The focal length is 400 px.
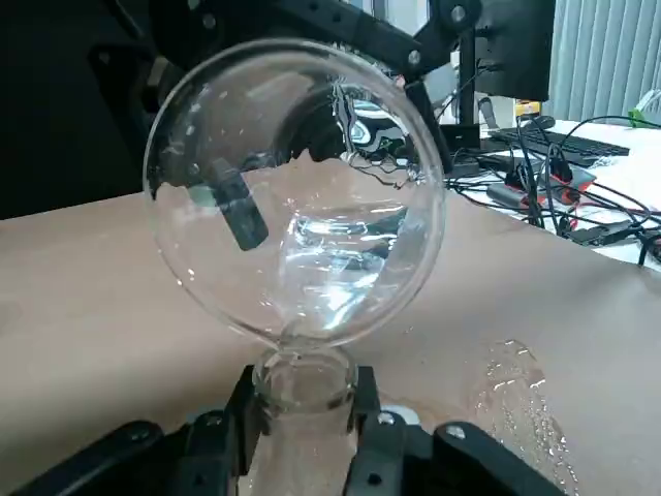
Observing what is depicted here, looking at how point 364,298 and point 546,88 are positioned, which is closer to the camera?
point 364,298

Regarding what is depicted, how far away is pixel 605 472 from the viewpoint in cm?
25.8

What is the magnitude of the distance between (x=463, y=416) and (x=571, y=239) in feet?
1.245

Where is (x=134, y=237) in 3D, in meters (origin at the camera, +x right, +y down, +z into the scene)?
(-0.409, -0.026, 0.827)

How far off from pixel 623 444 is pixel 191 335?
41.4 centimetres

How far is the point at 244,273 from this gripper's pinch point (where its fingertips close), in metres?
0.068

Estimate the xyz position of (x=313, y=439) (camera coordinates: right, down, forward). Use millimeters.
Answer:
(-7, 67, 141)

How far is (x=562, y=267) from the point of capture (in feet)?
1.629

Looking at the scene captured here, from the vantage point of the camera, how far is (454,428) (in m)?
0.107

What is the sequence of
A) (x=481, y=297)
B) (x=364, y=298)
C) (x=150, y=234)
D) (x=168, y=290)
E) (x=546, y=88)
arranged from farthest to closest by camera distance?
1. (x=546, y=88)
2. (x=150, y=234)
3. (x=168, y=290)
4. (x=481, y=297)
5. (x=364, y=298)

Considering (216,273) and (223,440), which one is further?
(216,273)

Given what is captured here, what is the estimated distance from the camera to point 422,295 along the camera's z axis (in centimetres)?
48.2

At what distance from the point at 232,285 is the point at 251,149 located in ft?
0.218

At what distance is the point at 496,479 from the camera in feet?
0.282

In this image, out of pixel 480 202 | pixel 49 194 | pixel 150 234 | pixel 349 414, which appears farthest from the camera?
pixel 49 194

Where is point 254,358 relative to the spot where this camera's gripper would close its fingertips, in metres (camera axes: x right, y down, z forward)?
(-0.072, 0.058, 0.259)

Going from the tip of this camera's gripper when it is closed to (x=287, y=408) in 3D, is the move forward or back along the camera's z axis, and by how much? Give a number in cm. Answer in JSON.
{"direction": "back", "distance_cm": 2.0}

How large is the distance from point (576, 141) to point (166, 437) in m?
1.154

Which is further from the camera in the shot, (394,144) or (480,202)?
(480,202)

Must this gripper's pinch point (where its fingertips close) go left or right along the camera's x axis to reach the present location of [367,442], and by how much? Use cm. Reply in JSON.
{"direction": "right", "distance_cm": 1.7}

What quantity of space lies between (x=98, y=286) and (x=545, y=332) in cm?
62.3

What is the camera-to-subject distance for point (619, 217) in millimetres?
592

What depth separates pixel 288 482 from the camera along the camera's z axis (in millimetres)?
158

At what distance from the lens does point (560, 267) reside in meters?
0.497

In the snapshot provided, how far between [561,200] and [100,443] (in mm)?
745

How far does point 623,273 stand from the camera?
1.522 ft

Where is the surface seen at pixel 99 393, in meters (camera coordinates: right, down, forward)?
(-0.231, 0.143, 0.395)
